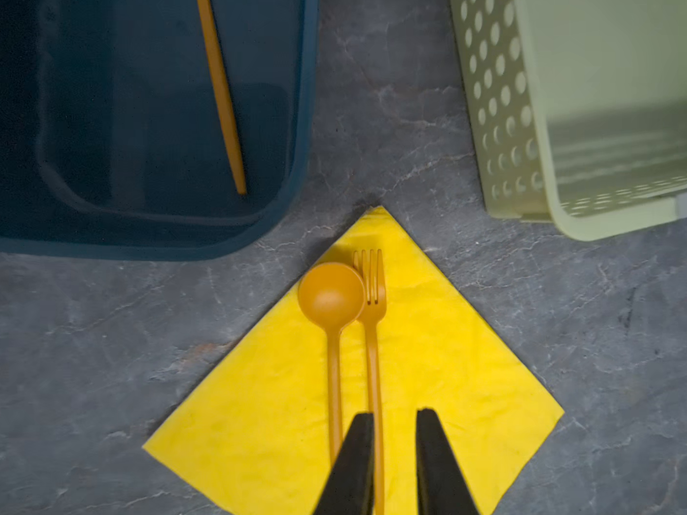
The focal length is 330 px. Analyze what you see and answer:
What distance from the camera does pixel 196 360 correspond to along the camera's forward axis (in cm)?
22.2

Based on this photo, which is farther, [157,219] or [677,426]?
[677,426]

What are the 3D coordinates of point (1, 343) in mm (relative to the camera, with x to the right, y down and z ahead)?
(-194, 46, 220)

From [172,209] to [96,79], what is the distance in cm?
7.8

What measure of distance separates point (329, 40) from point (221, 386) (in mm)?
214

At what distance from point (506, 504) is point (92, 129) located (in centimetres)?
35.4

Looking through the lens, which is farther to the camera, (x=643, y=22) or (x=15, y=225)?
(x=643, y=22)

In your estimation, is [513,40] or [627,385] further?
[627,385]

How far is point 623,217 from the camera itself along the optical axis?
0.437 ft

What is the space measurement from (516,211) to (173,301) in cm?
21.0

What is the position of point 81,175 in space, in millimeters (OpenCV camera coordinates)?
(-146, -44, 206)

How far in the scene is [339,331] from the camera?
0.705ft

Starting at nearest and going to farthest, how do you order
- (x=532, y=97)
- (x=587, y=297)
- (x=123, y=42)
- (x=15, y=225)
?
(x=532, y=97) < (x=15, y=225) < (x=123, y=42) < (x=587, y=297)

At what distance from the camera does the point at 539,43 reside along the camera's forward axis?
0.668 ft

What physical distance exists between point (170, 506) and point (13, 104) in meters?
0.23

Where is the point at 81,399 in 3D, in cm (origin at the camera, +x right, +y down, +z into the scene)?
(-15.3, 7.9, 22.3)

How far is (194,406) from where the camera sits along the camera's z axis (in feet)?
0.73

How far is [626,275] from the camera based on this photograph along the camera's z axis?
222 millimetres

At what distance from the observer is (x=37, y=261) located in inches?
8.51

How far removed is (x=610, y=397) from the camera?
22.9cm

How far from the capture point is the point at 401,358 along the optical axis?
0.22 meters

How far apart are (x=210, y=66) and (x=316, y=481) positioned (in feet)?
0.82

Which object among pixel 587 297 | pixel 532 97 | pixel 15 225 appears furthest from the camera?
pixel 587 297
